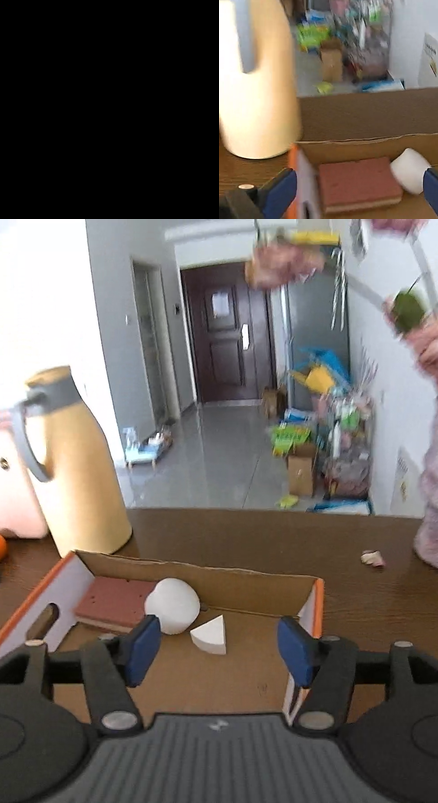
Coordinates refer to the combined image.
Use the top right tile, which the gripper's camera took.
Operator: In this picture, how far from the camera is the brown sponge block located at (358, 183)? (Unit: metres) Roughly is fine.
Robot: About 0.36 metres.
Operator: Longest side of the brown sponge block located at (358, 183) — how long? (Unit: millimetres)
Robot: About 103 millimetres.
